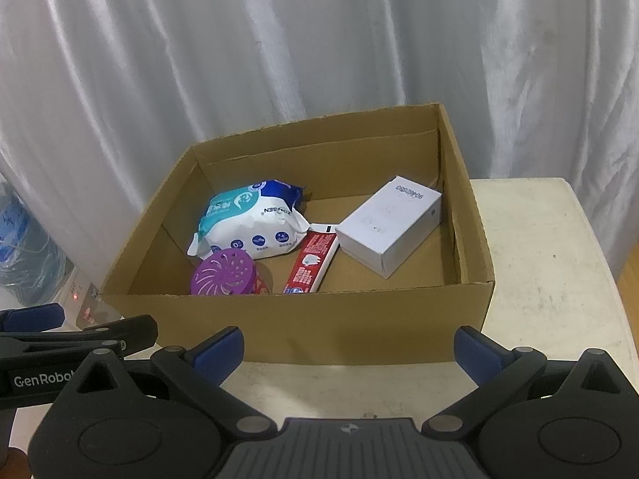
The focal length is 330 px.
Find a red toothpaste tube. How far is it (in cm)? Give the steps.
Location: (311, 269)
Edges: (297, 255), (327, 268)
Span in pixels = sqrt((327 - 297)^2 + (268 - 255)^2) = 33 px
Actual span: about 3.4 cm
Distance = focal length * actual span / span in pixels = 330 * 3.4 / 33 = 34.0 cm
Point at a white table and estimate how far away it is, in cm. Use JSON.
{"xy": [542, 267], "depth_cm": 28.7}
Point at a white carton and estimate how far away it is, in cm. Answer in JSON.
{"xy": [390, 225], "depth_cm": 30.7}
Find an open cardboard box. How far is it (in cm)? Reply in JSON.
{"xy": [309, 324], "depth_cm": 20.2}
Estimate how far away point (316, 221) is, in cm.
37.9
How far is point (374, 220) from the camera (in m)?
0.314
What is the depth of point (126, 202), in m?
0.503
